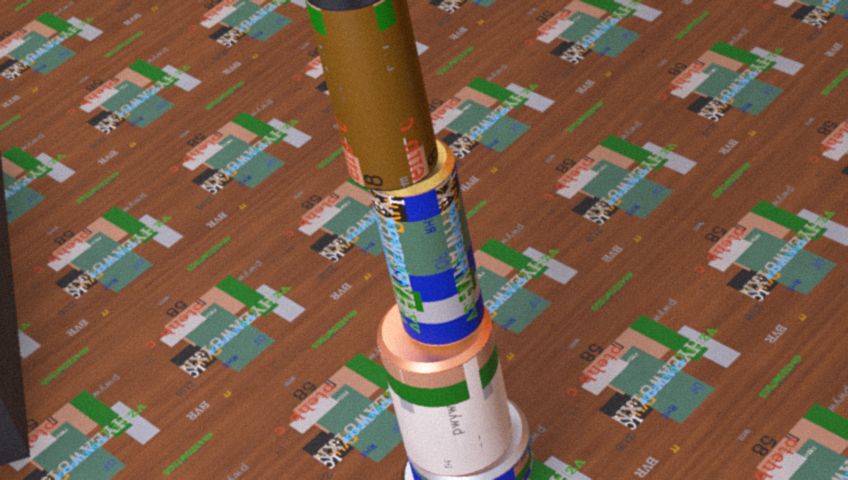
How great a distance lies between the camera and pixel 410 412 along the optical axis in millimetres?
1079

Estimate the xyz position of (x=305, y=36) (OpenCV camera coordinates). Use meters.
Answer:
(-0.116, -0.199, 1.643)

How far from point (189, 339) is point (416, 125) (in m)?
0.48

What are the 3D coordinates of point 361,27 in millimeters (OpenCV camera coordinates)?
(-33, -111, 879)

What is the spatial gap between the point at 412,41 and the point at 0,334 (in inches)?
21.70

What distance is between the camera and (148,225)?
1471 millimetres

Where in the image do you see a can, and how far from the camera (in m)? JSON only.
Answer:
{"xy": [447, 398], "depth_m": 1.059}

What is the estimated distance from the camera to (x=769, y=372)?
122.9 centimetres

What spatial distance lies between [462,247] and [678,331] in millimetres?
324

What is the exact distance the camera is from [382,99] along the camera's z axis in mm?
911

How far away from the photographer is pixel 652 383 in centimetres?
124.0

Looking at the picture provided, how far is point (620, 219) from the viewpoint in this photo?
4.515ft

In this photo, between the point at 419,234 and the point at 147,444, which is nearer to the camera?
the point at 419,234

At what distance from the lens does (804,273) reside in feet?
4.25

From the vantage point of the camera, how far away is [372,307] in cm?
134.8

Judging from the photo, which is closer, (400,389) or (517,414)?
(400,389)

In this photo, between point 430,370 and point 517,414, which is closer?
point 430,370

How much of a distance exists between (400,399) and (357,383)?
215 mm
